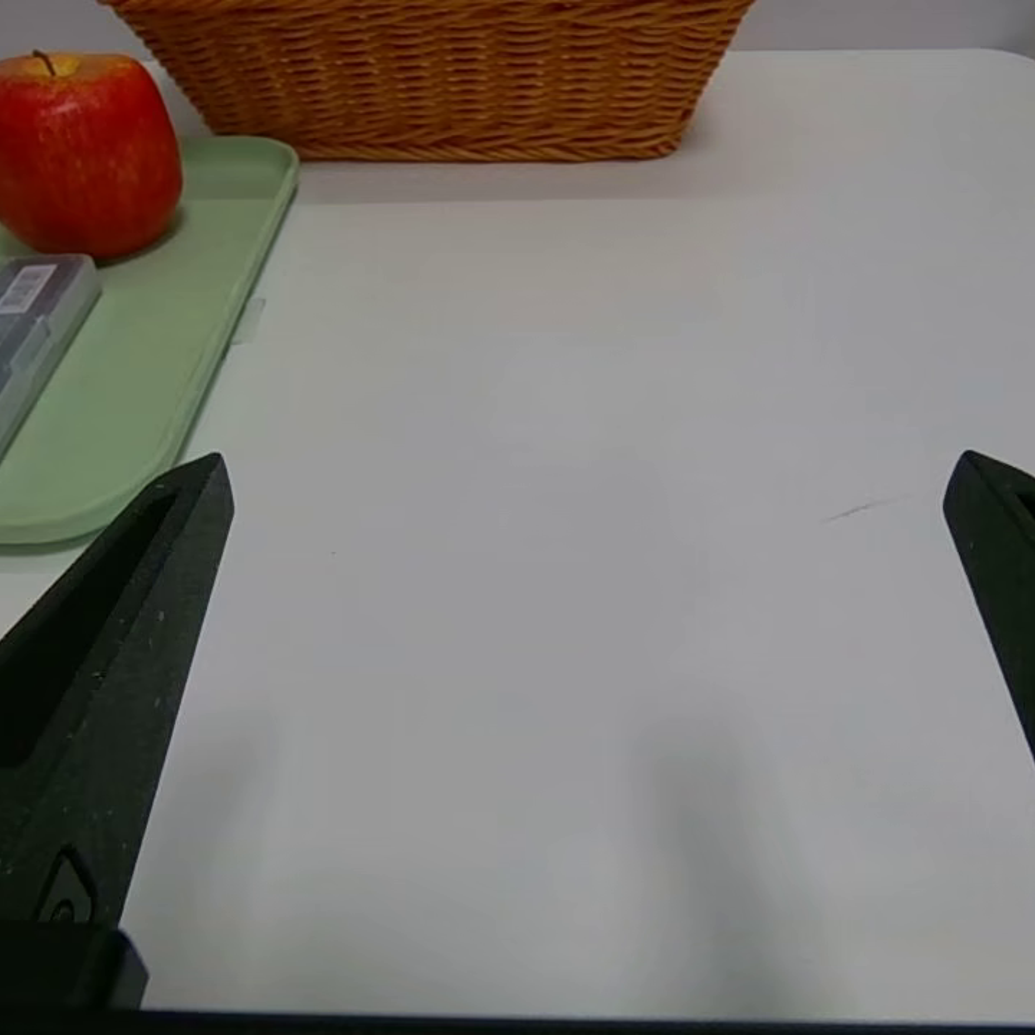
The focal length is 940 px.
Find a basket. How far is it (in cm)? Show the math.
Position in the image: (385, 81)
Edge pixels: (176, 80), (707, 80)
Apparent size = 707 - 176 = 531 px
Actual size: about 23.8 cm
Distance from the camera = focal length * actual size / apparent size = 940 * 23.8 / 531 = 42.1 cm
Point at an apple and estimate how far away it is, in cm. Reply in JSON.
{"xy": [66, 124], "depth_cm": 33.3}
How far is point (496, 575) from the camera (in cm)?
24.6
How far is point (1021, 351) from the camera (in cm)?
31.8
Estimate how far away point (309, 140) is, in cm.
44.6
